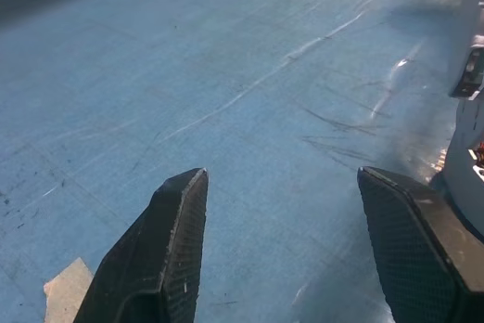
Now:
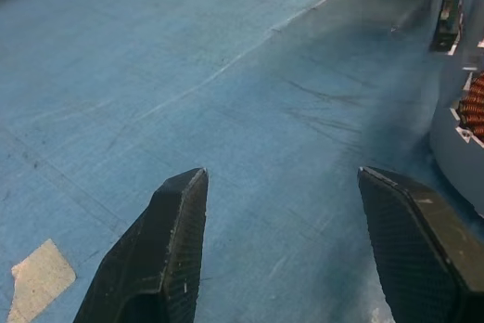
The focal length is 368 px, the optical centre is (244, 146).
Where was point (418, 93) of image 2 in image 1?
[431, 125]
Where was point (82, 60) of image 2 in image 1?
[104, 80]
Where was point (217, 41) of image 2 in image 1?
[235, 66]
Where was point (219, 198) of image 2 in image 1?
[242, 223]
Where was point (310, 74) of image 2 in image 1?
[326, 103]
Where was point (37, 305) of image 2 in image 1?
out of view
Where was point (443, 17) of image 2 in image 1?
[468, 69]
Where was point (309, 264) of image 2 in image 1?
[330, 291]
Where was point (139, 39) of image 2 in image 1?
[159, 61]
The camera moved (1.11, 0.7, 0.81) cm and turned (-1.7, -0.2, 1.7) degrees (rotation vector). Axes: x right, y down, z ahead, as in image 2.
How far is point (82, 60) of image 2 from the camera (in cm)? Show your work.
Match in image 1: (104, 80)
Lens distortion: small
Without the rotation = (104, 80) rotated by (1.7, 0.2, -1.7) degrees = (103, 73)
Shift in x = 103 - 82 = 21 px
Pixels from centre = 103 - 244 = -141 px
Depth = (focal length * move right - pixels from centre * move ahead) / shift = (368 * 1.11 - (-141) * 0.81) / 21 = (408.48 - (-114.21)) / 21 = 522.69 / 21 = 24.9 cm
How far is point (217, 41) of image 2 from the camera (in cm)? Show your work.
Match in image 1: (235, 66)
Lens distortion: small
Without the rotation = (235, 66) rotated by (1.7, 0.2, -1.7) degrees = (234, 55)
Shift in x = 234 - 217 = 17 px
Pixels from centre = 234 - 244 = -10 px
Depth = (focal length * move right - pixels from centre * move ahead) / shift = (368 * 1.11 - (-10) * 0.81) / 17 = (408.48 - (-8.1)) / 17 = 416.58 / 17 = 24.5 cm
